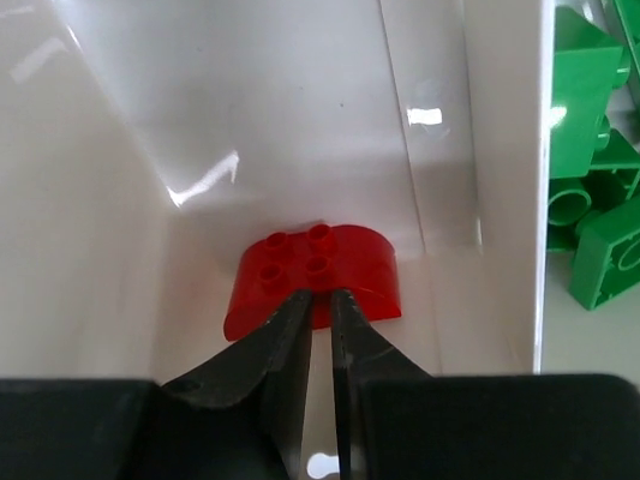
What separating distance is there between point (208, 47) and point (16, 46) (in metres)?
0.04

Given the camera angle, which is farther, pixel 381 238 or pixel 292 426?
pixel 381 238

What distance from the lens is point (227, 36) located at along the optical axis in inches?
5.10

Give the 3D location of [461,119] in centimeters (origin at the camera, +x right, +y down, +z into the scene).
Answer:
(4.3, -3.6, 14.0)

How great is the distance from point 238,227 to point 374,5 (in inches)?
3.53

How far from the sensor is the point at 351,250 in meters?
0.16

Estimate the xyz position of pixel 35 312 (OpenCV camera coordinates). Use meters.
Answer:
(-0.067, 0.017, 0.113)

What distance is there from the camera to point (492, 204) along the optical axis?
0.415 feet

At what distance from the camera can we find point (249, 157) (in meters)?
0.15

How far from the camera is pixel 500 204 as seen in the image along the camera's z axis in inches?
4.55

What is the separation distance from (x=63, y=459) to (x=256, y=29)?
0.395 feet

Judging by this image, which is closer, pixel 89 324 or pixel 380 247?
pixel 89 324

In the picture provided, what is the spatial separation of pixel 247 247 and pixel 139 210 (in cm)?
4.4

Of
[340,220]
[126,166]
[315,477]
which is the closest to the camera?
[315,477]

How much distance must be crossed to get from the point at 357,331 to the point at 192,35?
91 millimetres

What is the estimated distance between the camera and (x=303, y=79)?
13.7cm

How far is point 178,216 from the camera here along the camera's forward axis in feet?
0.56

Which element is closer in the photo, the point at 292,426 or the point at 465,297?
the point at 292,426

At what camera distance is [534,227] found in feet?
0.27

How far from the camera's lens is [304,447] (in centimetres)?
13.2

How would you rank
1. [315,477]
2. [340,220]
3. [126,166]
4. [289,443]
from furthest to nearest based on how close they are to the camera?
[340,220] → [126,166] → [315,477] → [289,443]

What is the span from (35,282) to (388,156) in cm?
10.4

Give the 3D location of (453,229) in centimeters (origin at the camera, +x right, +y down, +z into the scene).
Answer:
(4.9, -0.4, 16.9)
